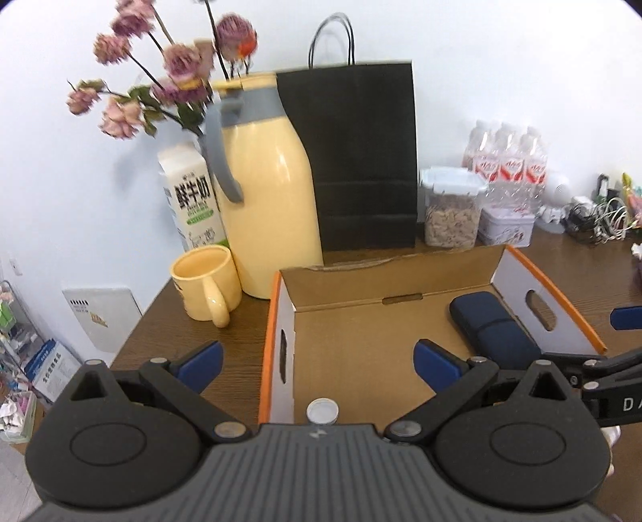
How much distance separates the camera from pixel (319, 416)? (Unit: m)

Around 0.259 m.

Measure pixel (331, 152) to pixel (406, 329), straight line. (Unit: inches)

About 12.0 in apart.

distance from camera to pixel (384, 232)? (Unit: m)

Estimated at 0.526 m.

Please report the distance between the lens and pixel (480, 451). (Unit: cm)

The camera is 4.7 cm from pixel (480, 451).

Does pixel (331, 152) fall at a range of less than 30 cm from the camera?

no

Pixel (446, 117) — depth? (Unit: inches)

Approximately 19.9 in.

